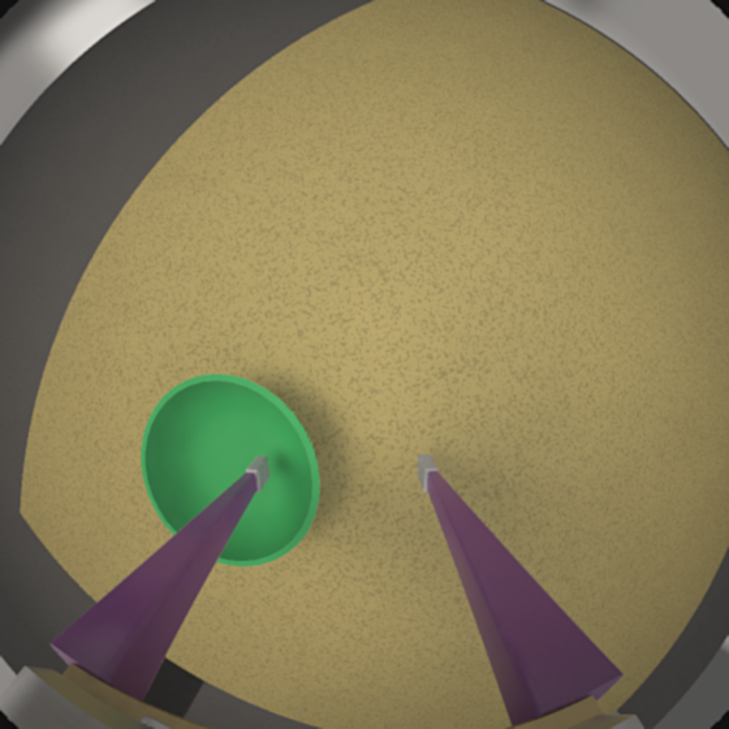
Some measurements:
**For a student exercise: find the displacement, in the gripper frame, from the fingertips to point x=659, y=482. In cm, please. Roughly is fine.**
23 centimeters to the right, 4 centimeters down and 1 centimeter forward.

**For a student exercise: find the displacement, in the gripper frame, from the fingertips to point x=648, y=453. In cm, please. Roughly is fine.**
21 centimeters to the right, 2 centimeters down and 1 centimeter forward.

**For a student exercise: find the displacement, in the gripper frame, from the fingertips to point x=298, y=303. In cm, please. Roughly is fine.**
2 centimeters to the left, 7 centimeters up and 3 centimeters forward.

